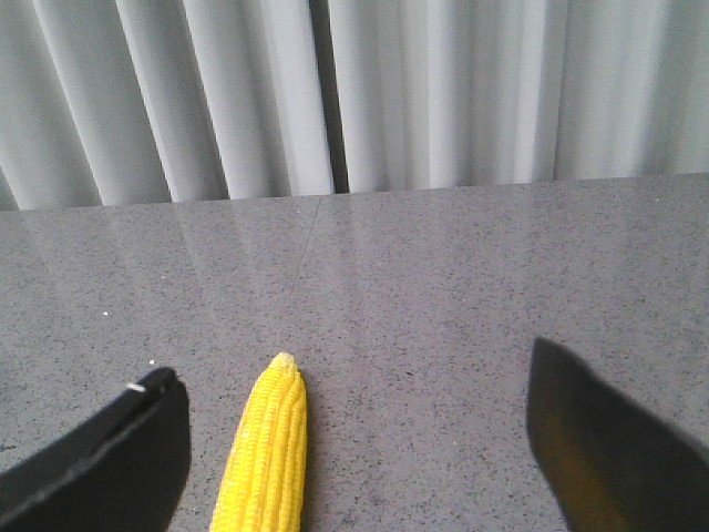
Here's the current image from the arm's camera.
Q: What's the camera depth reading for point (499, 149)? Answer in centimetres. Format: JSON
A: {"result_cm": 73.1}
Q: I'm trying to figure out how much farther back point (243, 99) is than point (94, 504). Any idea? Answer in centimetres. Format: JSON
A: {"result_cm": 65.7}
Q: In this image, which is closer: point (211, 324) or point (532, 197)? Format: JSON
A: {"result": "point (211, 324)"}
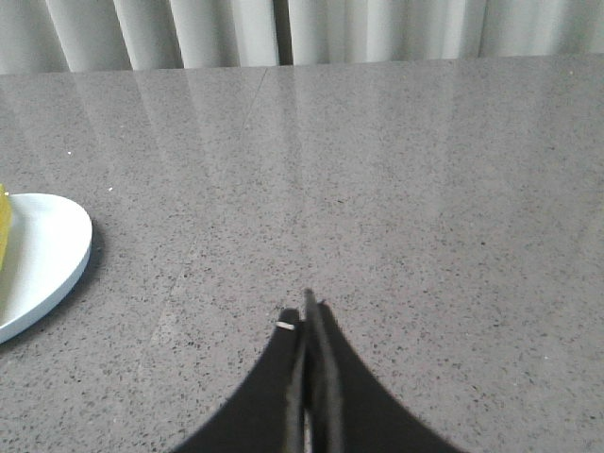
Q: What's the camera depth reading for point (274, 21)? Answer in centimetres. Format: JSON
A: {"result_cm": 71.9}
Q: I'm trying to figure out how much farther back point (326, 115) is than point (217, 315). Any idea? Answer in centimetres. Format: JSON
A: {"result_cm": 24.4}
Q: In this image, which is closer: point (506, 400) or point (192, 62)? Format: JSON
A: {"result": "point (506, 400)"}
